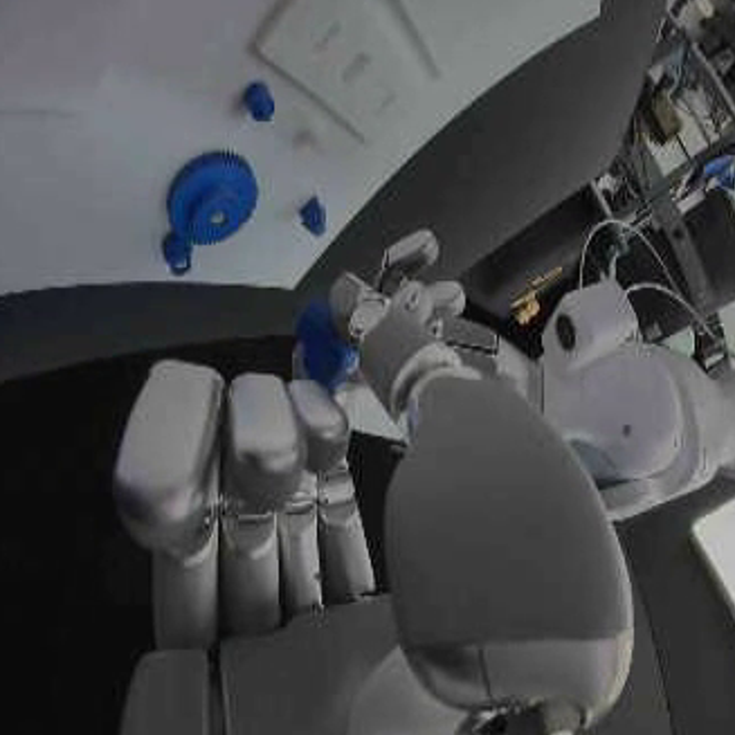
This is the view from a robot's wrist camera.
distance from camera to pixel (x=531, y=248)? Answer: Its depth is about 1.182 m.
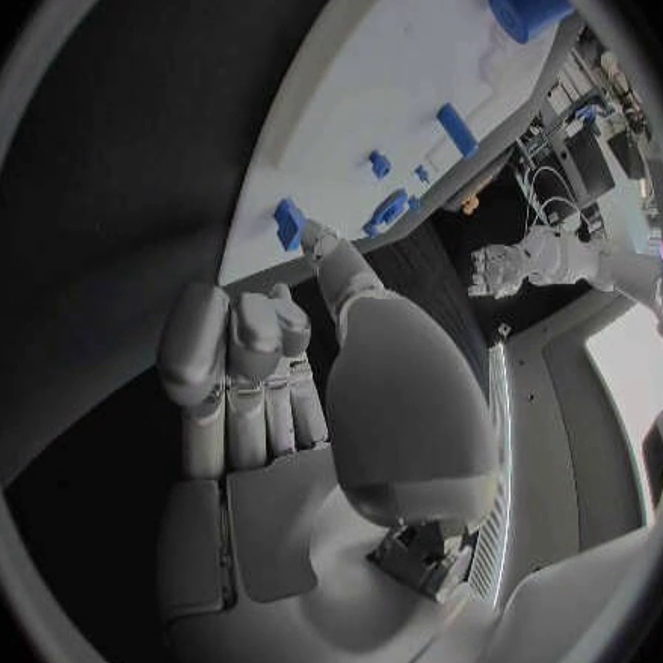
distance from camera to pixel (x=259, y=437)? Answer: Its depth is about 0.092 m.
